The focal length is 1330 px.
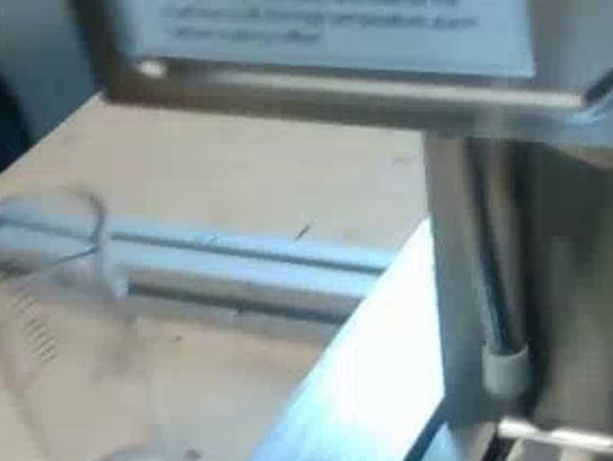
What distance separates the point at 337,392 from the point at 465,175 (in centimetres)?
11.8

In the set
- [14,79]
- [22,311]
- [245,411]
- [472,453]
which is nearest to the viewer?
[472,453]

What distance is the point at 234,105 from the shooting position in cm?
22.6

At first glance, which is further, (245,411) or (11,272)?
(245,411)

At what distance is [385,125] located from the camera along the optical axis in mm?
213

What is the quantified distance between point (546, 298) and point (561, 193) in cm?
3.4

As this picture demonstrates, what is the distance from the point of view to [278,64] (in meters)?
0.216

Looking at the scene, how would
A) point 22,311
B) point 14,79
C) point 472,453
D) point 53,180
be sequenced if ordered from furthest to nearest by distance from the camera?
point 14,79
point 53,180
point 22,311
point 472,453

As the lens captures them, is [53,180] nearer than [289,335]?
No

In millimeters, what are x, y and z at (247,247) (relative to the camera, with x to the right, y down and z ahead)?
(-24, 7, 564)

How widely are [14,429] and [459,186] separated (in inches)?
10.48

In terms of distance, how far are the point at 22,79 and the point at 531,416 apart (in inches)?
43.83

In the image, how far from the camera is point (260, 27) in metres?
0.213

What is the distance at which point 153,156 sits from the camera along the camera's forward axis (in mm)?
710

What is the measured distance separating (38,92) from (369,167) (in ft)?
2.755

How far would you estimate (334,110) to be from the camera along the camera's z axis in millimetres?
216

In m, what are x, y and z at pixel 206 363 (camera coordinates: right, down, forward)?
(-0.041, 0.054, 0.550)

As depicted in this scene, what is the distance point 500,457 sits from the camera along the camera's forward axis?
387mm

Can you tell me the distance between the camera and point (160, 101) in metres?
0.234

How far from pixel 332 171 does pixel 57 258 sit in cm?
22.9

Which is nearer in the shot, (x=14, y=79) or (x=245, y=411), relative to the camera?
(x=245, y=411)

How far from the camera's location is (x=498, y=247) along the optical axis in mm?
358

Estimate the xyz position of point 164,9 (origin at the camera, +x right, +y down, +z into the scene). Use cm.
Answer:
(-2.2, -3.5, 22.1)
